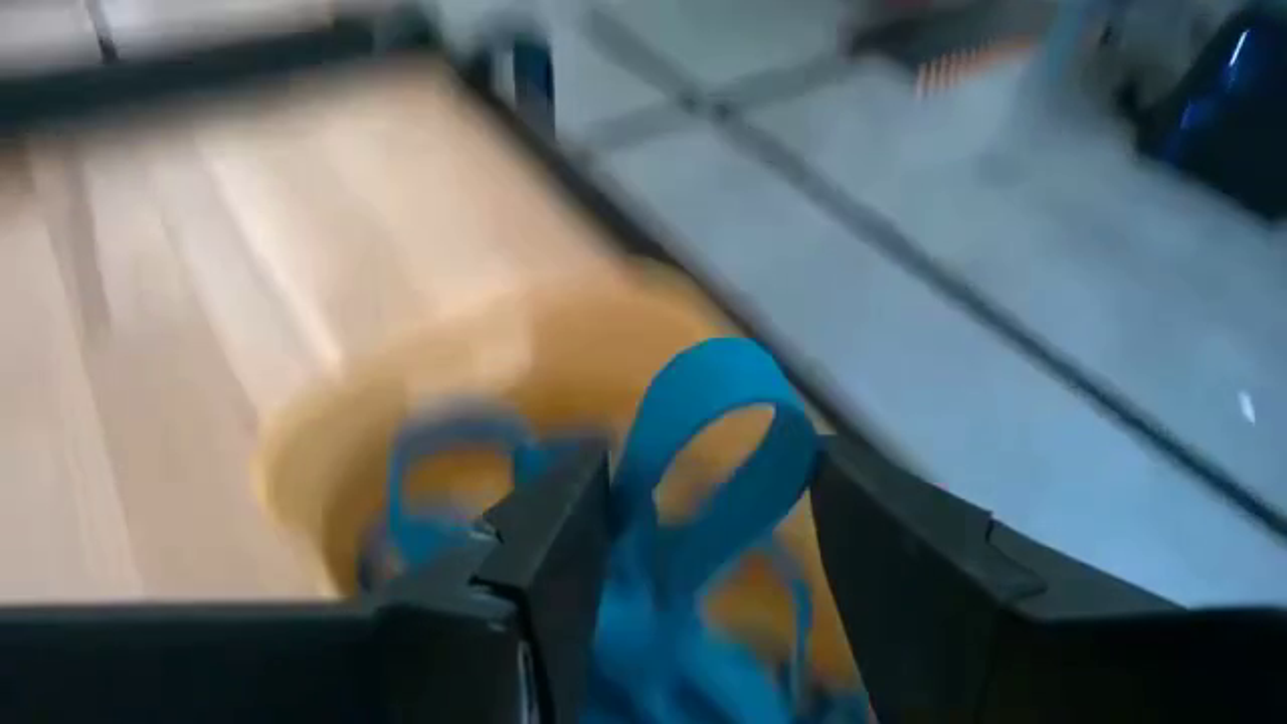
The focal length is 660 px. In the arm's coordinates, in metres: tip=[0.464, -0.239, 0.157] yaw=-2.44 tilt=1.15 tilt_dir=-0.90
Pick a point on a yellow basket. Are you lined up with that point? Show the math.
Yellow basket: at (560, 352)
Spot straight below the gripper: (705, 469)
Offset right in the picture: about -0.034 m
Offset up in the picture: about 0.104 m
Picture right, in the arm's axes = (cos(yaw), sin(yaw)) = (cos(-2.44), sin(-2.44)) = (-0.764, -0.645)
Picture up, in the arm's axes = (-sin(yaw), cos(yaw)) = (0.645, -0.764)
Move = offset right * picture right + offset up * picture up = -0.034 * (-0.764, -0.645) + 0.104 * (0.645, -0.764) = (0.093, -0.058) m
New position = tip + move = (0.464, -0.239) + (0.093, -0.058) = (0.557, -0.297) m
Distance to move = sqrt(0.093^2 + (-0.058)^2) = 0.110 m
Lined up (within 0.02 m)? 0.110 >= 0.02, so no
